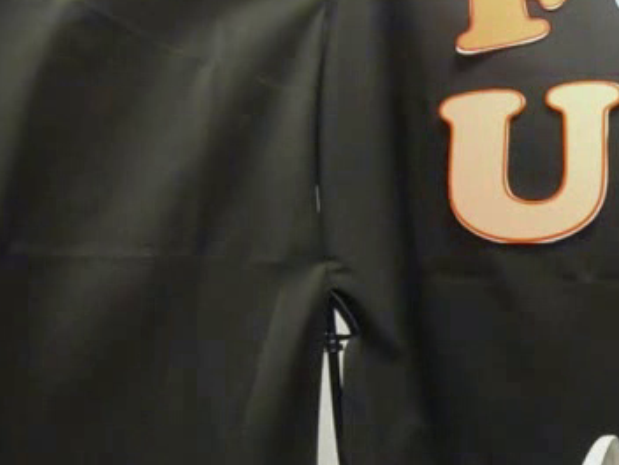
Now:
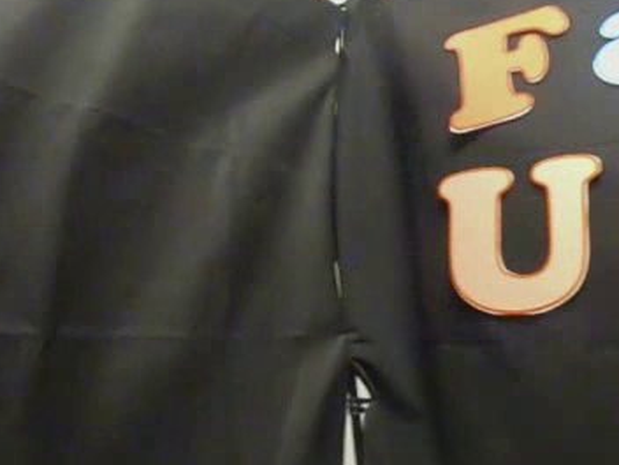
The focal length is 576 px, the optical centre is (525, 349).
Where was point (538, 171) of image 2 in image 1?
[555, 95]
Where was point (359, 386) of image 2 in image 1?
[338, 321]
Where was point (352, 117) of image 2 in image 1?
[342, 38]
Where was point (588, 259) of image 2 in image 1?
[606, 187]
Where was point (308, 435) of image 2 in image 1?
[284, 375]
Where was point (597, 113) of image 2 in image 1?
[618, 44]
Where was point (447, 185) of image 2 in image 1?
[450, 106]
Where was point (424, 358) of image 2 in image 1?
[410, 291]
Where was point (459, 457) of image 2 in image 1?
[446, 400]
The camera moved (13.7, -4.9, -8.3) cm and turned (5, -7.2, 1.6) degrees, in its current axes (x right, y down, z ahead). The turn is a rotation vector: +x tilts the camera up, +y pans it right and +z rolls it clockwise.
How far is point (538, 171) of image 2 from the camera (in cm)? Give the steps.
Same point in image 1: (555, 95)
Lens distortion: too large to triangulate
Estimated depth ~ 113.9 cm
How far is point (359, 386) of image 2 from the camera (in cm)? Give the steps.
Same point in image 1: (338, 321)
Lens distortion: too large to triangulate
Estimated depth ~ 136.5 cm
